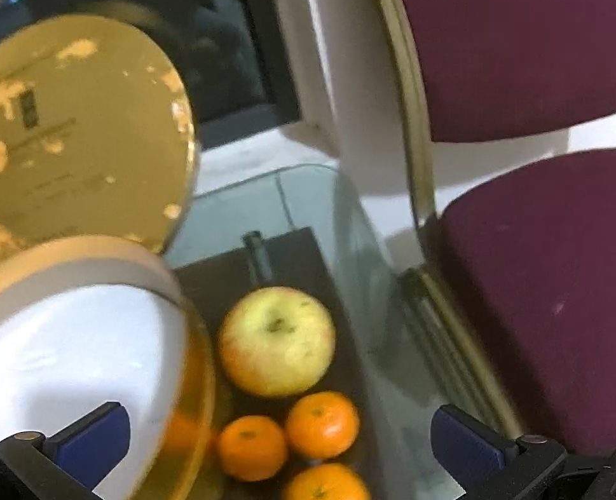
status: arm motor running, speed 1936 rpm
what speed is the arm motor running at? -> 1936 rpm
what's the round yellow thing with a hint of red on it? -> it's an apple.
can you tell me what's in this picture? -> an apple and some small oranges sit on a dark board on a glass table, next to a round gold tin with a white inside and a maroon chair.
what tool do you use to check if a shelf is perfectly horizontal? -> a spirit level
Need depth of the apple at pixel <277, 342> from the camera. Give it in millimetres. No need to be exact. -> Looks like 303 mm.
Let me know the depth of the maroon chair at pixel <614, 282>. Give it in millimetres. No need to be exact. -> Its depth is about 353 mm.
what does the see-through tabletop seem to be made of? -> glass
Would you say point <205, 98> sits under 1000 mm away from the camera? -> Yes.
